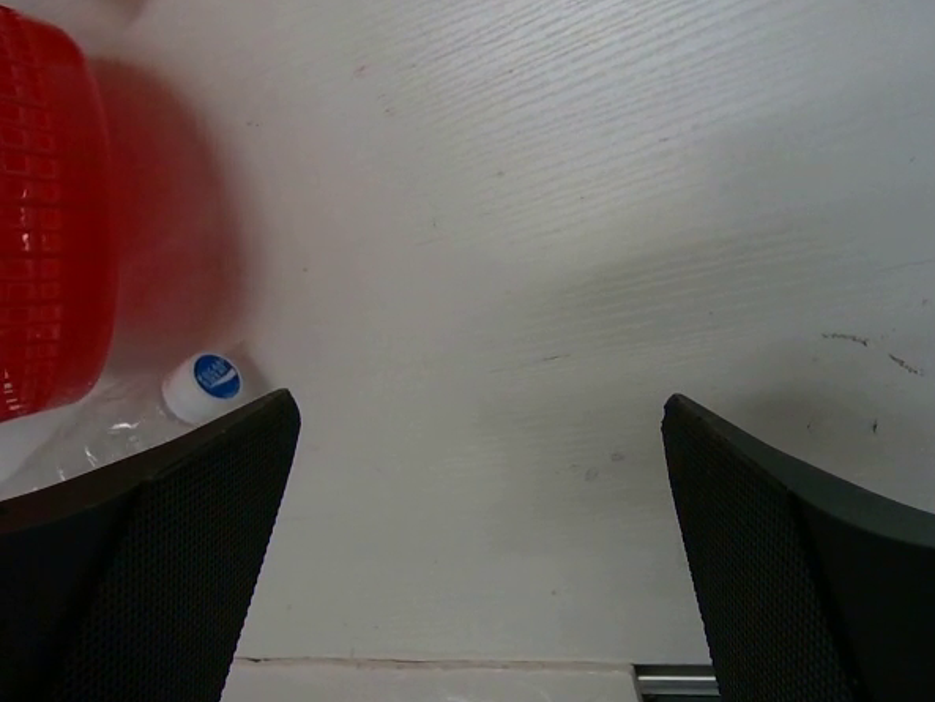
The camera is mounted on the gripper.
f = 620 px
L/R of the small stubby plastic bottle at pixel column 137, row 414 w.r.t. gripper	left
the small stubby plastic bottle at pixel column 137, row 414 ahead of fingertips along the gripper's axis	112mm
